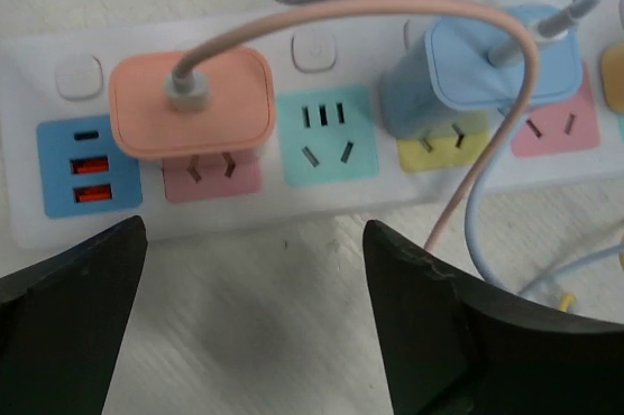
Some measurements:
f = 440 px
**Question:** How far left/right must the TCP travel to sit in line with the white power strip? In metres, please. Roughly is fine.
**Answer:** 0.04 right

**Question:** Tell me whether the jaws would still fall short of the white power strip once pushed 0.027 m along their axis.
**Answer:** Yes.

